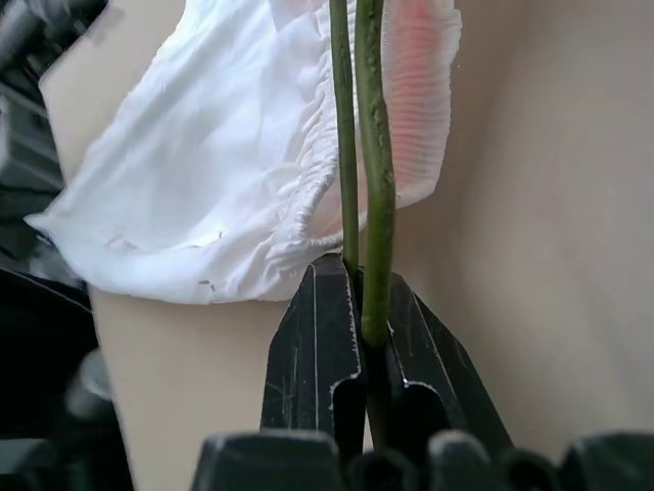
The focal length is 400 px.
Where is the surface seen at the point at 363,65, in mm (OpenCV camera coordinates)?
(6, -26, 60)

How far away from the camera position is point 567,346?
0.113 m

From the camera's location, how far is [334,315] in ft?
0.217

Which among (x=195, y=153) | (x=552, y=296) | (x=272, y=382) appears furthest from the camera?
(x=195, y=153)

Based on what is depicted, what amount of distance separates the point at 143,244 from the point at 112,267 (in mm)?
26

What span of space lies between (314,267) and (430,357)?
0.028 meters

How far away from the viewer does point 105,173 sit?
0.311 m

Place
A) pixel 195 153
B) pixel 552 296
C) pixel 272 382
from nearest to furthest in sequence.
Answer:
1. pixel 272 382
2. pixel 552 296
3. pixel 195 153

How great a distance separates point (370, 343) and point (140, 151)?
0.910ft

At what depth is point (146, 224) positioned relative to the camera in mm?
232

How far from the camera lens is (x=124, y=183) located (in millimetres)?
280

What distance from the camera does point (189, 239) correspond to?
201 millimetres

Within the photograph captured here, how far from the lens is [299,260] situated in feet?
0.325

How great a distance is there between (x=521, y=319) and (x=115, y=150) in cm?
30.8

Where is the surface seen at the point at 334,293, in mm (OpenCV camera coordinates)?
(2, 9, 71)

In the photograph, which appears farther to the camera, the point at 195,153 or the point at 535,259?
the point at 195,153

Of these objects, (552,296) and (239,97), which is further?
(239,97)

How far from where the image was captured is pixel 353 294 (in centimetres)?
7.1

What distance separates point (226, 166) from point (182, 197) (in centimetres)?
3.6

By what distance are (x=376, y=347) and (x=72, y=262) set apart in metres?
0.260

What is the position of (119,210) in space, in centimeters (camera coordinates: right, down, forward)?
(-13.3, -2.2, 26.2)

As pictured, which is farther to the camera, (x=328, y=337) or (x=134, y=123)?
(x=134, y=123)

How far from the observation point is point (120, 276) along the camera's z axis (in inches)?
8.97
